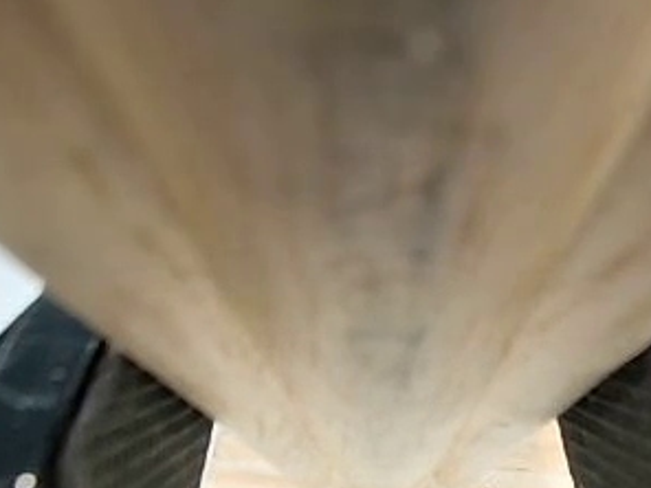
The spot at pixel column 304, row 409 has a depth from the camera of 73 millimeters.
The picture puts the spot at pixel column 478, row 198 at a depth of 46 millimeters.
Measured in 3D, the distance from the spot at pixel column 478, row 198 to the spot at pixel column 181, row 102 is 21 millimeters.
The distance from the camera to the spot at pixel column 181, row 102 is 43 millimeters.
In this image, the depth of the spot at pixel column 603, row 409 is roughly 72 millimeters.
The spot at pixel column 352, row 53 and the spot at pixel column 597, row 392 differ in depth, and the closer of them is the spot at pixel column 352, row 53.
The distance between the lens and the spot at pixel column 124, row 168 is 47 millimeters.
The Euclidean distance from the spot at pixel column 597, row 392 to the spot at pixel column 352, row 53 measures 52 millimeters.
